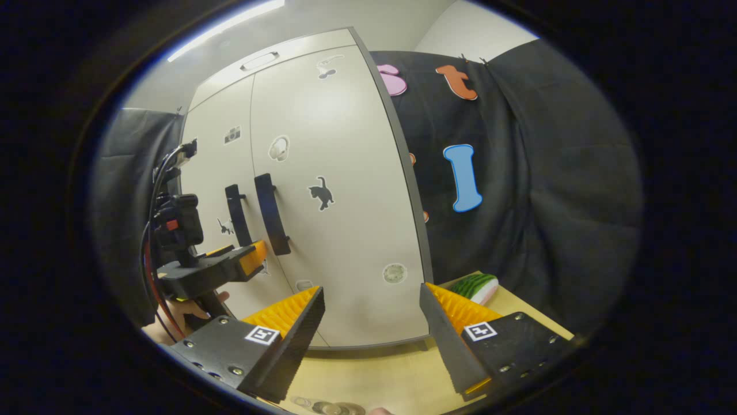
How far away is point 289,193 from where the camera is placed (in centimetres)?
28.3

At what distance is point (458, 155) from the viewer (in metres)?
0.599

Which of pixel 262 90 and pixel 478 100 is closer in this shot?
pixel 262 90

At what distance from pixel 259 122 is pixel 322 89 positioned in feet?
0.452

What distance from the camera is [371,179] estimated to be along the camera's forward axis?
28.0 cm

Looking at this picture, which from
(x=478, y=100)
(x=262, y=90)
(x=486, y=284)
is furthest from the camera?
(x=478, y=100)

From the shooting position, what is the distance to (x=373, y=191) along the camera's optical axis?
28.2 cm

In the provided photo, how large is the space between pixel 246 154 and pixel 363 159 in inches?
8.69

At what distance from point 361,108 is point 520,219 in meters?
0.792

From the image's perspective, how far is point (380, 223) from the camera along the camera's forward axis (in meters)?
0.288

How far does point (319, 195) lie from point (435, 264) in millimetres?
555

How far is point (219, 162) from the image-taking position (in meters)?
0.270

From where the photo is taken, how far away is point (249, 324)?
65 millimetres

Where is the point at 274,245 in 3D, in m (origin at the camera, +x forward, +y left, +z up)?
(0.259, 0.149, -0.059)

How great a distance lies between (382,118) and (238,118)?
299mm

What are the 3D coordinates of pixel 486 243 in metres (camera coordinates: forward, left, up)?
(0.625, -0.474, -0.144)

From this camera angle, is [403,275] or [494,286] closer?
[403,275]

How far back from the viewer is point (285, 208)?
28.5 cm

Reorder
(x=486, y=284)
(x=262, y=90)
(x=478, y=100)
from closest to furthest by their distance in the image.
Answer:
(x=262, y=90), (x=486, y=284), (x=478, y=100)

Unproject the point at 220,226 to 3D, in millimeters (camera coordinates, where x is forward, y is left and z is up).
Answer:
(283, 304, -34)

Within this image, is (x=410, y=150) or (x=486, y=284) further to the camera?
(x=410, y=150)

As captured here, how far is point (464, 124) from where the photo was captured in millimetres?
585

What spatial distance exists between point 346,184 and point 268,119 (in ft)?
0.701
